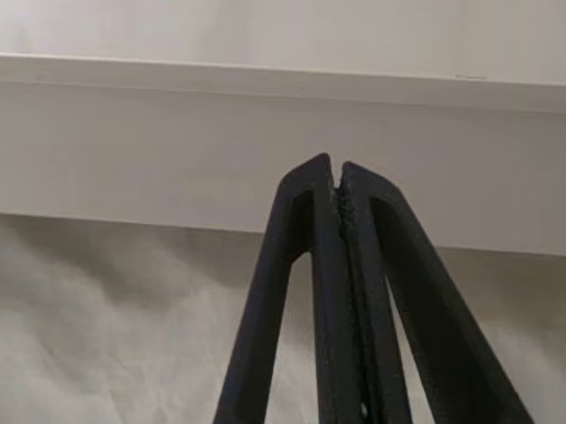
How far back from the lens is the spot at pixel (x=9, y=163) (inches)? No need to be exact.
18 in
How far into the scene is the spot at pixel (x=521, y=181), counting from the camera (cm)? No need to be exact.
42 cm
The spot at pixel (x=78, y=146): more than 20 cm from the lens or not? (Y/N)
Y
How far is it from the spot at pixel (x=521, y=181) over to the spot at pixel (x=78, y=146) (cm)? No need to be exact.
23 cm
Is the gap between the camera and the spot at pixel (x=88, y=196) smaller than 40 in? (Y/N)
Y
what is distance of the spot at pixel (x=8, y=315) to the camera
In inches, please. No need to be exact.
29 in
